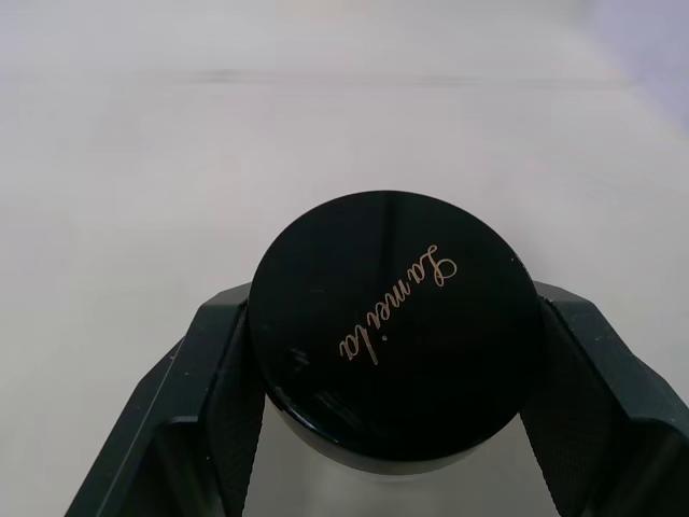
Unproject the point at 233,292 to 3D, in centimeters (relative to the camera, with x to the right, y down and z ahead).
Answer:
(-2.2, 0.7, 8.5)

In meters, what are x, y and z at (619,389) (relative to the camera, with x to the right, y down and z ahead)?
(0.038, 0.018, 0.057)

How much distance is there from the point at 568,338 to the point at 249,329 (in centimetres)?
5.2

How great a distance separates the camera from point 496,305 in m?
0.073

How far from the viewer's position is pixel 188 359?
2.47 inches

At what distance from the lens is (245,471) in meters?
0.072

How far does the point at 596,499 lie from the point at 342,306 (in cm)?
4.7

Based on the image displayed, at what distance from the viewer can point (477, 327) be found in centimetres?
7.1

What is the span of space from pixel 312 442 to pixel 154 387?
27 mm

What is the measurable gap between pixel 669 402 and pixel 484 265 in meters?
0.033

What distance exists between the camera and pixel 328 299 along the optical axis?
0.240 feet

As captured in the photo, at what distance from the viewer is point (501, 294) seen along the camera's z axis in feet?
0.244

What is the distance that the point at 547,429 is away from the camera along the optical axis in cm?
7.1

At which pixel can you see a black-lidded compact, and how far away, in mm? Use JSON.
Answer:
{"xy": [394, 343], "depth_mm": 70}

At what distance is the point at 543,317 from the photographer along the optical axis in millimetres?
73
